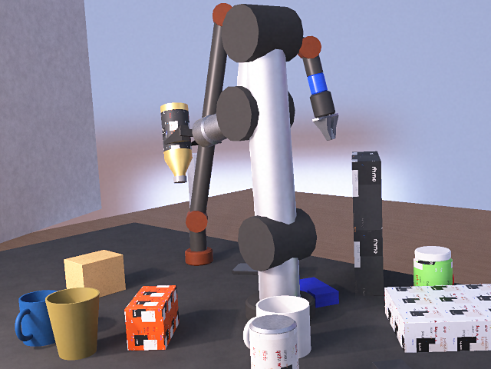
If I'm looking through this camera, how far away is the block at (320, 291)? (Unit: metres)
1.29 m.
So how far away from us is the mug at (34, 320) in this picture? (Unit: metres)
1.14 m.
Is it point (22, 244) or point (80, 350) that's farther from the camera?
Point (22, 244).
Need the closer of point (212, 110) and the box at (367, 224) to the camera.
The box at (367, 224).
How do point (364, 194) and point (162, 317) compare, which is closer to the camera?
Point (162, 317).
